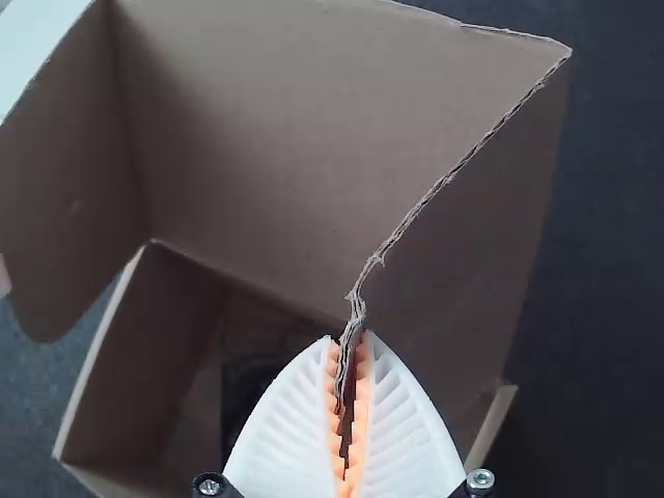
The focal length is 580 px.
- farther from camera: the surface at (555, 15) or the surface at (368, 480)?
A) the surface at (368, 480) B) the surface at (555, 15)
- B
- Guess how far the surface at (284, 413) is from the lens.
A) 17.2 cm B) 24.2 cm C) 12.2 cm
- C
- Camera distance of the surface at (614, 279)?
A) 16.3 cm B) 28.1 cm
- B
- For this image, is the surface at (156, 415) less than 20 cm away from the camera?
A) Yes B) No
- B
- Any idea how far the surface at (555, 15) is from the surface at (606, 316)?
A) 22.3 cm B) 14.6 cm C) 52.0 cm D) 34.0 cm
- A
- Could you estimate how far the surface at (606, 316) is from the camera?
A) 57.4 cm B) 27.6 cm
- B
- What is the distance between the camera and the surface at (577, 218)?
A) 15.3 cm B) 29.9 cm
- B
